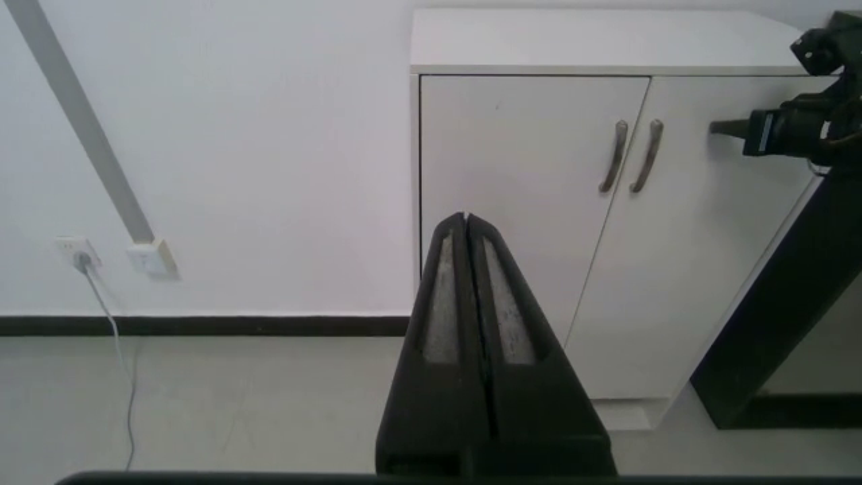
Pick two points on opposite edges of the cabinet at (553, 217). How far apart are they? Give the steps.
True size ≈ 46.4 cm
Edge pixels: (416, 216), (790, 221)
Apparent size = √((790 − 416)² + (221 − 216)²) = 374 px
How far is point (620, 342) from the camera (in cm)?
69.7
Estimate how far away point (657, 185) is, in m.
0.508
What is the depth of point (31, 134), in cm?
72.8
